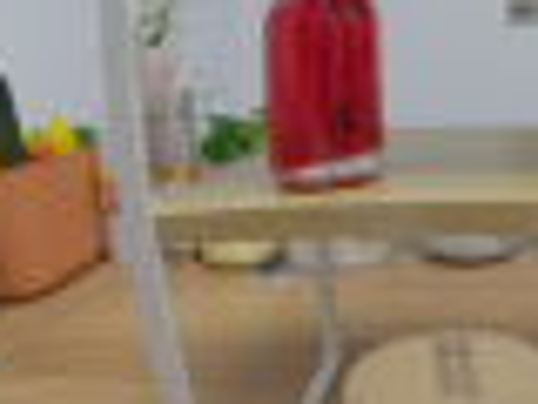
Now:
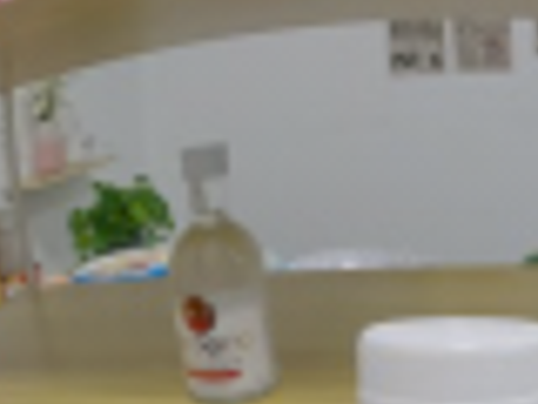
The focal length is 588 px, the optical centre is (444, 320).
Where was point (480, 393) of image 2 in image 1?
moved
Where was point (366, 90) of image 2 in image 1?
[483, 40]
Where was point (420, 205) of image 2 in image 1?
hidden
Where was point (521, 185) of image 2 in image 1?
out of view
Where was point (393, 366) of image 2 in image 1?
moved
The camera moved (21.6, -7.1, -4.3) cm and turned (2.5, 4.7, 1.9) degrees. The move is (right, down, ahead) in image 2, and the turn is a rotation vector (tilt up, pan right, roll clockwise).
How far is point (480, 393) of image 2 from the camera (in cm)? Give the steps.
Same point in image 1: it moved, so can't triangulate
Depth by eye ≈ 8.4 cm
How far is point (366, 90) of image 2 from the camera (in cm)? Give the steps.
Same point in image 1: (483, 40)
Lens distortion: too large to triangulate
Depth by eye ≈ 188.8 cm
